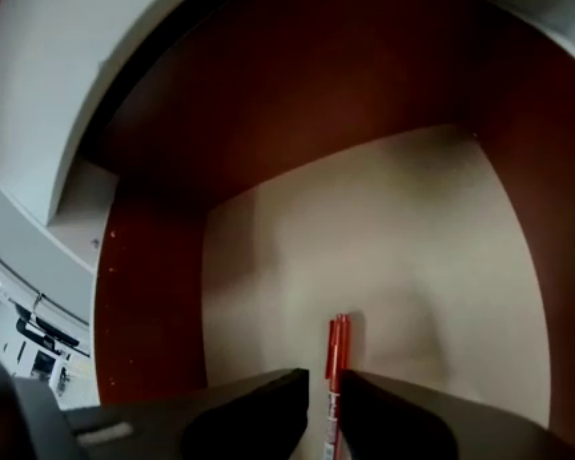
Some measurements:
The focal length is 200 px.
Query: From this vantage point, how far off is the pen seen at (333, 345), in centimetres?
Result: about 10.8 cm
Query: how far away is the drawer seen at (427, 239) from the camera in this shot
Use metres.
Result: about 0.116 m
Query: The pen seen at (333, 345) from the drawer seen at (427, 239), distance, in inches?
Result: about 3.7 in
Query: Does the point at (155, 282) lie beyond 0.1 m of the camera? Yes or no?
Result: yes
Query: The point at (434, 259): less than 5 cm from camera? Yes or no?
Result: no
